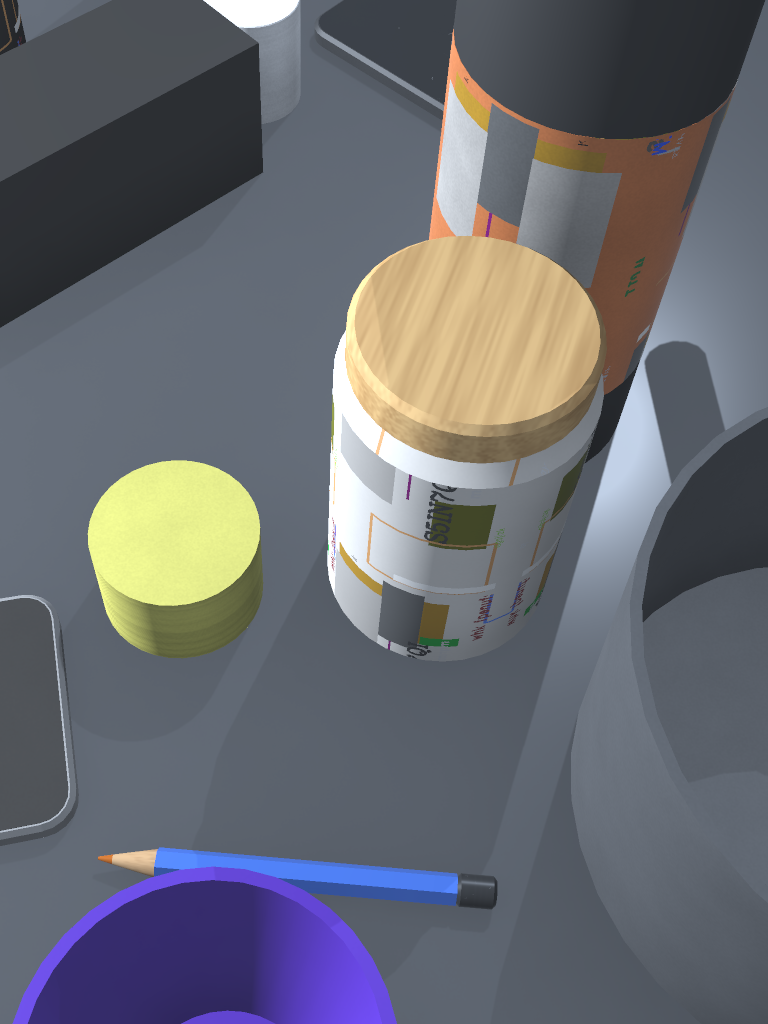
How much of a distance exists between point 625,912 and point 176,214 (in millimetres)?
306

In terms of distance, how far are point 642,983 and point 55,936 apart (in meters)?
0.163

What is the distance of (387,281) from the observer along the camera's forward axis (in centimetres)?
32.3

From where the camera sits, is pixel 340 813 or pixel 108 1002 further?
pixel 340 813

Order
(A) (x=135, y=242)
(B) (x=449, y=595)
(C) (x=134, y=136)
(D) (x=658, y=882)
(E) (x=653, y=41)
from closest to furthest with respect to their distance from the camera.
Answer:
(E) (x=653, y=41)
(D) (x=658, y=882)
(B) (x=449, y=595)
(C) (x=134, y=136)
(A) (x=135, y=242)

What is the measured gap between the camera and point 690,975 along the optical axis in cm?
33.1

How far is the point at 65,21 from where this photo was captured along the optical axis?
1.840 feet

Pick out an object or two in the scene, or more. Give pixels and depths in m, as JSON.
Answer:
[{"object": "jar", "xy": [458, 441], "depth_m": 0.304}]

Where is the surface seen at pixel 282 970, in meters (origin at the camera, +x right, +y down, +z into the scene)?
(-0.025, 0.112, 0.311)

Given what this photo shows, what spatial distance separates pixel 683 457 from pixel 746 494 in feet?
0.249

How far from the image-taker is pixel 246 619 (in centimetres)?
40.1

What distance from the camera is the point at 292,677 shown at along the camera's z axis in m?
0.397

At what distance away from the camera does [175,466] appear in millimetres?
396

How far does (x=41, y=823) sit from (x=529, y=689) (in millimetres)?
151

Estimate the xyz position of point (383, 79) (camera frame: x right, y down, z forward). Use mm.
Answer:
(0, -185, 545)

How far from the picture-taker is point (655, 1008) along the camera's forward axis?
0.350m

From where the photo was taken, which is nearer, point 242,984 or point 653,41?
point 653,41

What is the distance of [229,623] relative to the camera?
39.2cm
